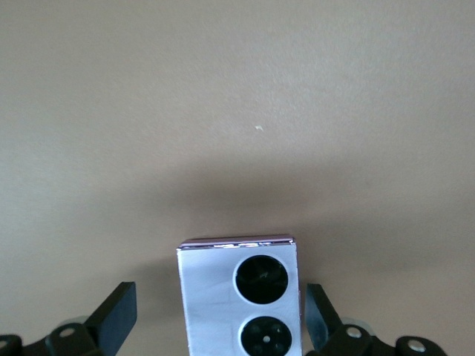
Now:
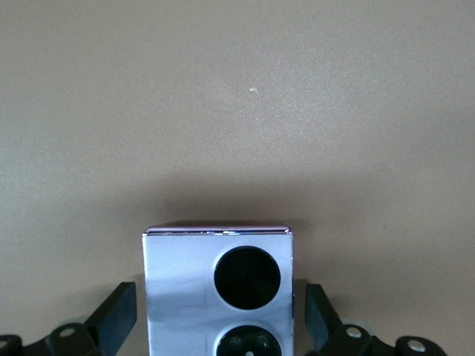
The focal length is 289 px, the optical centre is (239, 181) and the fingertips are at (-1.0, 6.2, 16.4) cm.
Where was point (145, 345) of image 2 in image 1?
[185, 333]
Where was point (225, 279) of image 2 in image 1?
[244, 281]
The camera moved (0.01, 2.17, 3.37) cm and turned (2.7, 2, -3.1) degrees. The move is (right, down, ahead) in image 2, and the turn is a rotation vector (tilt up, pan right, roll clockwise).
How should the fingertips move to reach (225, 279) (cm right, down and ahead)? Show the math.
In image 1: (244, 281)
Lens distortion: small
With the camera's turn undone = (244, 281) rotated by (-2.7, -2, 3.1) degrees = (228, 296)
Parallax in y = 296 - 279 = 17 px
Pixels from centre = 296 - 181 = 115 px
Depth = (focal length * move down - pixels from centre * move ahead) / parallax = (289 * 2.17 - 115 * 3.37) / 17 = (627.13 - 387.55) / 17 = 239.58 / 17 = 14.1 cm
Right of the camera = (x - centre x) * depth / focal length = (225 - 239) * 14.1 / 289 = -0.7 cm
Down from the camera = (y - centre y) * depth / focal length = (279 - 181) * 14.1 / 289 = 4.8 cm
Offset = (right, down, depth) - fingertips = (-0.7, 4.8, 14.1) - (-1.0, 6.2, 16.4) = (0.3, -1.4, -2.3) cm
Between the fingers? maybe
